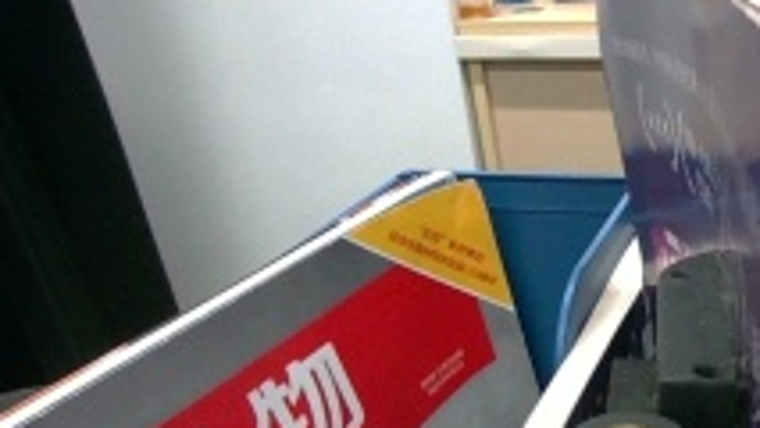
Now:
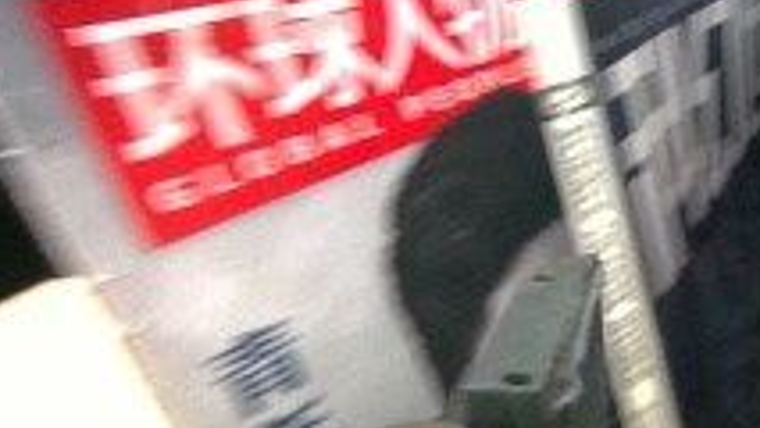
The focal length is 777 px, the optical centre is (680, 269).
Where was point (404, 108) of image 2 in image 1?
out of view
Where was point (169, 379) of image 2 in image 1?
out of view
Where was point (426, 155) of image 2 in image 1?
out of view
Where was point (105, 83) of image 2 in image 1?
out of view
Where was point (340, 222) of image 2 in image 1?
out of view
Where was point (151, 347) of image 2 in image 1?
out of view
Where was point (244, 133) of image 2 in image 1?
out of view
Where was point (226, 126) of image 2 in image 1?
out of view
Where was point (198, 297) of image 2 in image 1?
out of view
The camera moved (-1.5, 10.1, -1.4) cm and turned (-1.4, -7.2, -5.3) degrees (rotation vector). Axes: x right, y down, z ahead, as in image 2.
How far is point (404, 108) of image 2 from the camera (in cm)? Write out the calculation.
Same point in image 1: out of view, so can't triangulate
Depth ≈ 20.4 cm
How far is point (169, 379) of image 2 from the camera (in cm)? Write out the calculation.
Same point in image 1: out of view, so can't triangulate
Depth ≈ 15.5 cm
